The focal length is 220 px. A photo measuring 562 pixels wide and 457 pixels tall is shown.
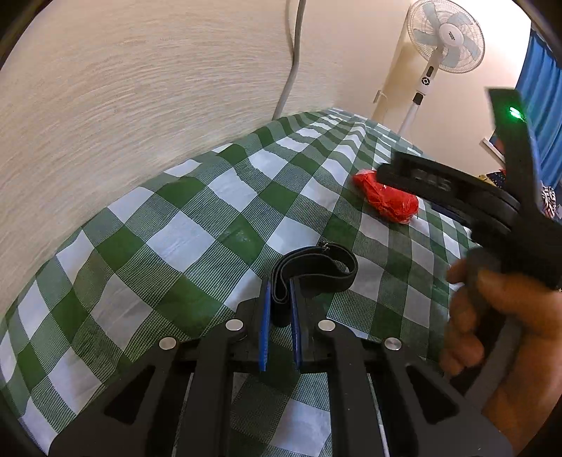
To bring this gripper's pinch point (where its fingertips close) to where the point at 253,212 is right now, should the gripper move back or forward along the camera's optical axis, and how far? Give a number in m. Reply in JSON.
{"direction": "forward", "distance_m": 0.025}

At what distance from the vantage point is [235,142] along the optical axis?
0.607ft

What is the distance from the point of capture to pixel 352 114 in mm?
433

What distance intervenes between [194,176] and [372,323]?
163 millimetres

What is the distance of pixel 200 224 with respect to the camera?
12.7cm

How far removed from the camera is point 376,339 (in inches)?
4.83

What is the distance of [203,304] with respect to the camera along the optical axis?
10.4cm

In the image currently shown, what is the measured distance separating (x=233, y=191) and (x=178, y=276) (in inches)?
2.93

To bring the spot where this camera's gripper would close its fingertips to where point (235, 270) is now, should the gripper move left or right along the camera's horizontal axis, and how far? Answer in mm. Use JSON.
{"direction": "left", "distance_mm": 26}

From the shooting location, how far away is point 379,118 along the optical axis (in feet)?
3.993

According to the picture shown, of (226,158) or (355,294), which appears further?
(226,158)

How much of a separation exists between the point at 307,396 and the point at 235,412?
4.1 centimetres

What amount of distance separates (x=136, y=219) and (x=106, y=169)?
5.0 centimetres

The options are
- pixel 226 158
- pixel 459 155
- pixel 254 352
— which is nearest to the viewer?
pixel 254 352

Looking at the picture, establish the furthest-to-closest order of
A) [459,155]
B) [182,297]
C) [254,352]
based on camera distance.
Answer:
[459,155]
[182,297]
[254,352]

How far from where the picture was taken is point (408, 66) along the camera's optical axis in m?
0.882

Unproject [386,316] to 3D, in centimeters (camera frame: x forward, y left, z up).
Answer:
(13.6, -7.7, -6.4)

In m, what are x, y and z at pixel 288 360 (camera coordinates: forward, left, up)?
(0.106, -0.004, -0.073)

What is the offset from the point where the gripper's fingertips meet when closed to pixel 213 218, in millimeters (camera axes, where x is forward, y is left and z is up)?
(2, 43, 42)

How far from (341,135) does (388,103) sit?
1.218 meters

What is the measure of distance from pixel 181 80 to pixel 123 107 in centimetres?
5.1

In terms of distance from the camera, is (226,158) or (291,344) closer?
(291,344)

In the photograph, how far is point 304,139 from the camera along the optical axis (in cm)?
25.6

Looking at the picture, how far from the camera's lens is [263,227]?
0.153m

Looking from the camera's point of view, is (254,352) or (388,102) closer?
(254,352)

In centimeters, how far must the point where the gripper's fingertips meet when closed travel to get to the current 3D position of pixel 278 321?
2.4

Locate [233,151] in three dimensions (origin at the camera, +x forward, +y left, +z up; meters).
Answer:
(0.174, 0.041, 0.067)
